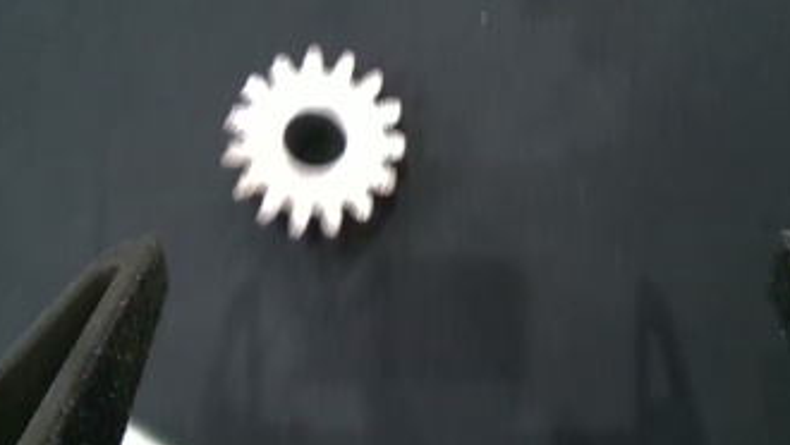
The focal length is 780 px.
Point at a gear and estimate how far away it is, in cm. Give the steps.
Pixel: (319, 144)
Endpoints: (313, 46), (313, 216)
Size in the image = 216 - 46 = 170 px
Actual size ≈ 3.9 cm
Depth = focal length · actual size / size in the image = 780 · 3.9 / 170 = 17.9 cm
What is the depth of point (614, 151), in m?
0.20
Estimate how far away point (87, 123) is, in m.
0.21
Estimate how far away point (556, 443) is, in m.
0.20
